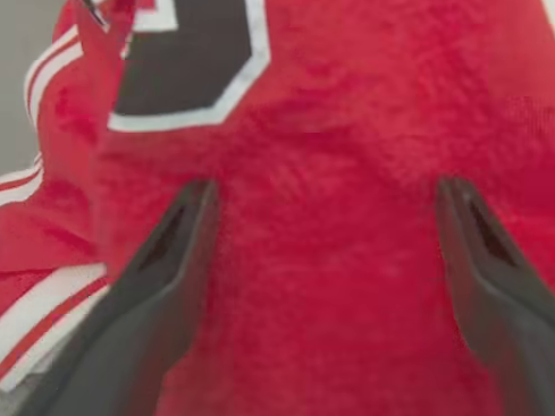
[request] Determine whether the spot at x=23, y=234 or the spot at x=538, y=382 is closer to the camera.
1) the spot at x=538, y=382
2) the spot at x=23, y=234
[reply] 1
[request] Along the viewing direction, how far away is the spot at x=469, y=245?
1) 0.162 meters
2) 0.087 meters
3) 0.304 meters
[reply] 2
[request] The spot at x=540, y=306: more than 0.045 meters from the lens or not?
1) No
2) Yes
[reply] 2
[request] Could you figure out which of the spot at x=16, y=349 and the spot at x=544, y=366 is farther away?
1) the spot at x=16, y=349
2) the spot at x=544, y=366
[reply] 1
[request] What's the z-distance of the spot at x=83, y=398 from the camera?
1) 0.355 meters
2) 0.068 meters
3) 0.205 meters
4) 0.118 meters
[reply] 2
